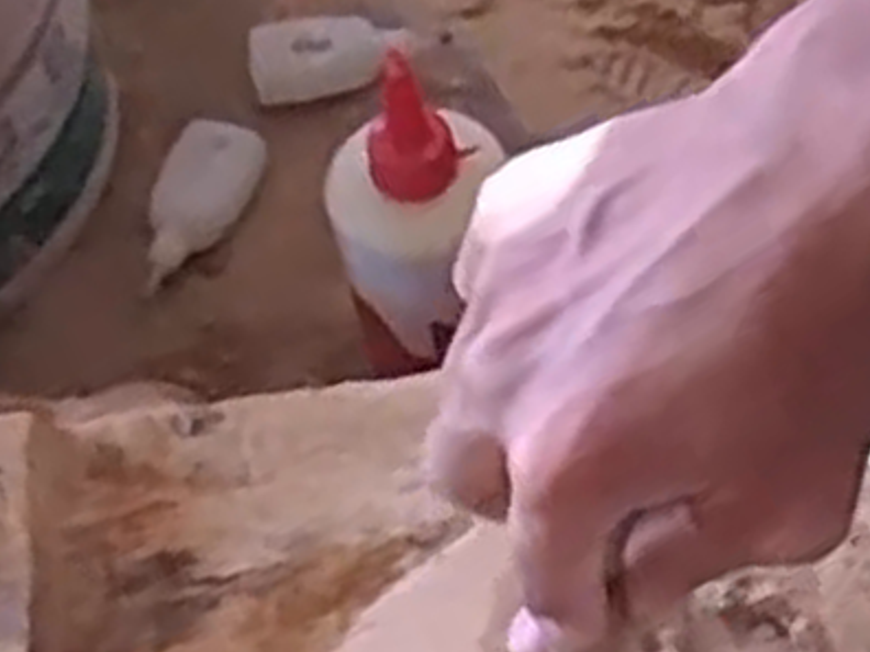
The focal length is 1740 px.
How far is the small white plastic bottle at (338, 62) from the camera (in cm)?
85.9
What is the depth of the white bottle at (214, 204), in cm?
81.1
